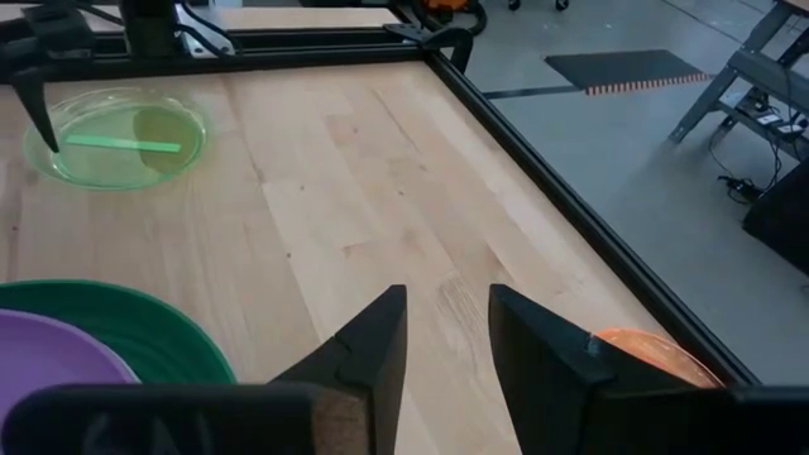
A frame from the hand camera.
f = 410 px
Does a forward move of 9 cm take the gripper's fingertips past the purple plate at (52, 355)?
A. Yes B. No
A. Yes
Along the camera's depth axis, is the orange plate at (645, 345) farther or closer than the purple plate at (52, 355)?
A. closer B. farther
B. farther
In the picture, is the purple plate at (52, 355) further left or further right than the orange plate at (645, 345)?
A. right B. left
B. left
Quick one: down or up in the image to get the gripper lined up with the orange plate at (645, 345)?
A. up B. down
B. down
